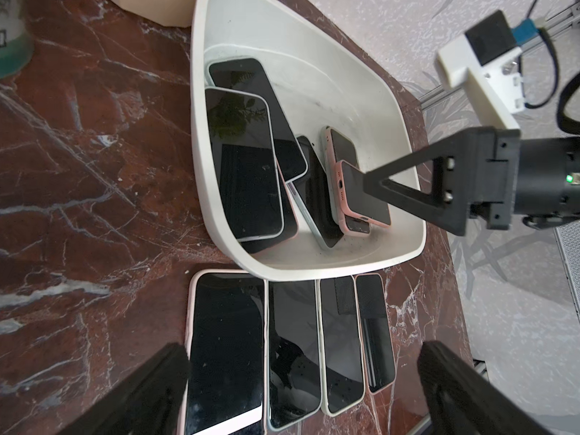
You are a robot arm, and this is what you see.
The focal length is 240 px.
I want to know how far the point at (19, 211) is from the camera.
173 mm
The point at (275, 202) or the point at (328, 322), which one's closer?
the point at (275, 202)
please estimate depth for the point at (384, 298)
389 mm
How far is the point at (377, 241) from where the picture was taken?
406 mm
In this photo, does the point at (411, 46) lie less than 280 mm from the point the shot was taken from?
no
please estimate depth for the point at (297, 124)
358 mm
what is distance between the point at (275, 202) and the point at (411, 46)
613 mm
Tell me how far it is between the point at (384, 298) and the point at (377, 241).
87 mm
